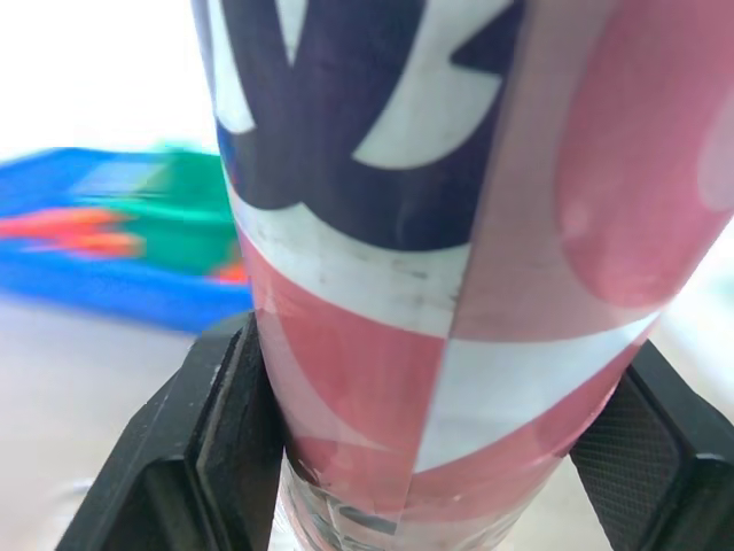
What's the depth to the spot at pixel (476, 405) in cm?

6 cm from the camera.

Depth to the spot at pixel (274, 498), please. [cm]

7 cm.

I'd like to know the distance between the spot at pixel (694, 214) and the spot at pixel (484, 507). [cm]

Roughly 5 cm in a straight line.

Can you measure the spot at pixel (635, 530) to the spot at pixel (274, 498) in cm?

I'd say 5 cm.

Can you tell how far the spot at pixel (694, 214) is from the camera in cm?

It's about 5 cm away.

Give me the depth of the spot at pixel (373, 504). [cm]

6 cm.

